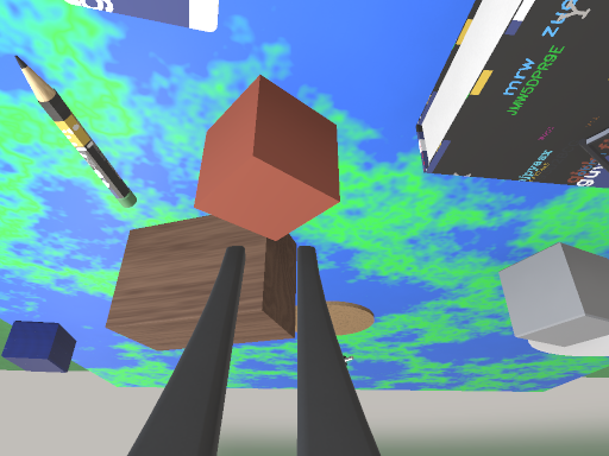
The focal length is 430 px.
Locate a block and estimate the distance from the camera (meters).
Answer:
(186, 277), 0.251 meters

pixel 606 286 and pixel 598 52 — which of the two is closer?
pixel 598 52

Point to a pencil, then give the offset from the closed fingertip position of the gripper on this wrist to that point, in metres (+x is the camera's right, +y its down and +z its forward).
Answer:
(77, 135), offset (-0.093, -0.052, 0.045)

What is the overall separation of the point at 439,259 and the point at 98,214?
23.8cm

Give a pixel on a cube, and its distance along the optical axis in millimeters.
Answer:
[269, 163], 160 millimeters

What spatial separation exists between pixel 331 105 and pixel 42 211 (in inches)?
7.77

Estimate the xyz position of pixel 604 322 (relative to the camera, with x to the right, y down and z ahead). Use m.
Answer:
(0.195, 0.062, 0.279)

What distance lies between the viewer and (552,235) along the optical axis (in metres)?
0.290

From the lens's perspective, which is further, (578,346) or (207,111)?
(578,346)

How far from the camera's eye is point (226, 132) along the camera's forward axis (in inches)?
7.31

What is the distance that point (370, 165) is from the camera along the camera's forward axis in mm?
229

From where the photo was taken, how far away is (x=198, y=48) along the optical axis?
0.553ft

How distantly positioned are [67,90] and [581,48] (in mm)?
197

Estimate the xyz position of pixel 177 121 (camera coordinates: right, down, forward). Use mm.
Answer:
(-60, -50, 202)

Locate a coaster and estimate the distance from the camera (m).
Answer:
[346, 317], 0.418 m

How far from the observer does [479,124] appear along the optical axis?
0.163 m

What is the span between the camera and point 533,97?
0.152 m

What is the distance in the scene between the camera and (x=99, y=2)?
0.499 feet

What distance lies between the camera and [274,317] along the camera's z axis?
239mm

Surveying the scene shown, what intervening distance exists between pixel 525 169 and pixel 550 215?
104mm

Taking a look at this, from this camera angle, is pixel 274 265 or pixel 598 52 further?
pixel 274 265
